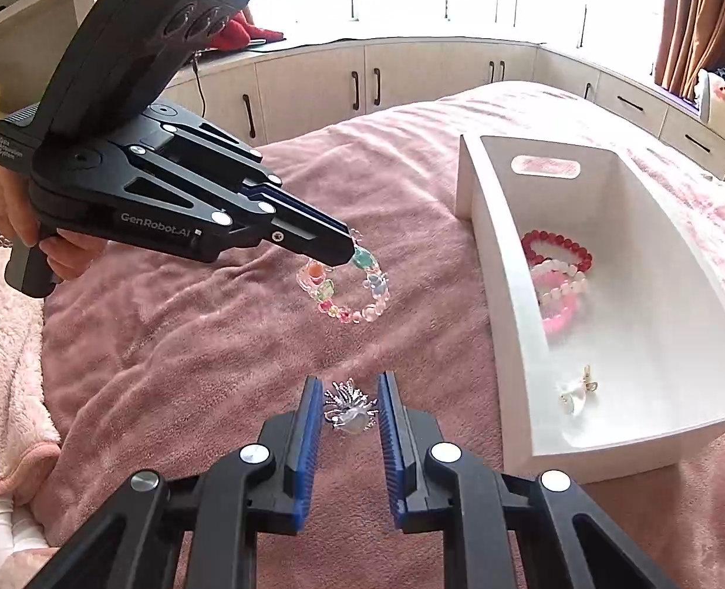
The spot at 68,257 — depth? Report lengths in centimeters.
about 14.4 cm
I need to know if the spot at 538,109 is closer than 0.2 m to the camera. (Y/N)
N
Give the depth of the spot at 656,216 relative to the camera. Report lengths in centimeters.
about 22.8 cm
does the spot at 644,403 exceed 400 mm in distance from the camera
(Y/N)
N
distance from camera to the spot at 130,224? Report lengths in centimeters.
about 10.3 cm
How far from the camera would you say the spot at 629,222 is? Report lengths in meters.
about 0.274 m
